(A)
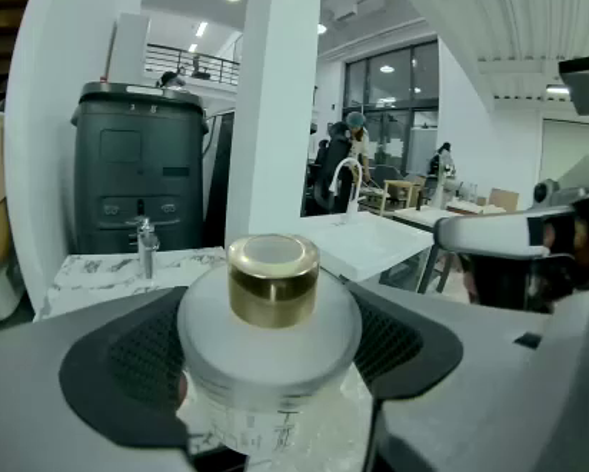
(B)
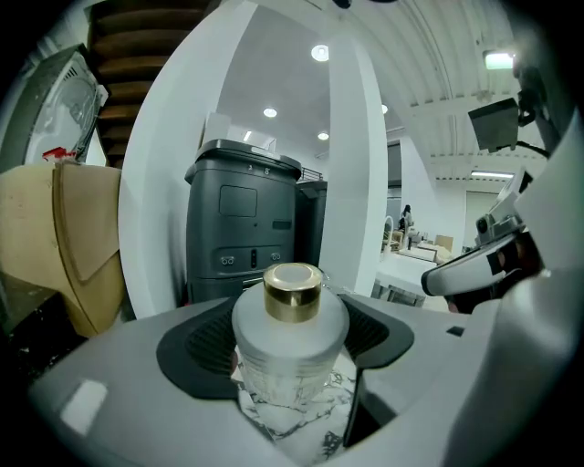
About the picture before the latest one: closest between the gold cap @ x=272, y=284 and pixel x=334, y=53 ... gold cap @ x=272, y=284
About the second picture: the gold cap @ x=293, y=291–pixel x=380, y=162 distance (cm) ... 72
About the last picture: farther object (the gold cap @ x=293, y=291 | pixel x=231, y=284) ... pixel x=231, y=284
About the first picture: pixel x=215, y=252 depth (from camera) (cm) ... 65
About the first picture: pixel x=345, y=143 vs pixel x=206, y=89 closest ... pixel x=345, y=143
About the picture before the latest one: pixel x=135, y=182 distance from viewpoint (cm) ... 69
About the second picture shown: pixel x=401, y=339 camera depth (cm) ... 4
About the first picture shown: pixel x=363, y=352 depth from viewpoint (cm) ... 8
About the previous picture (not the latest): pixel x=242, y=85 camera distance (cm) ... 66
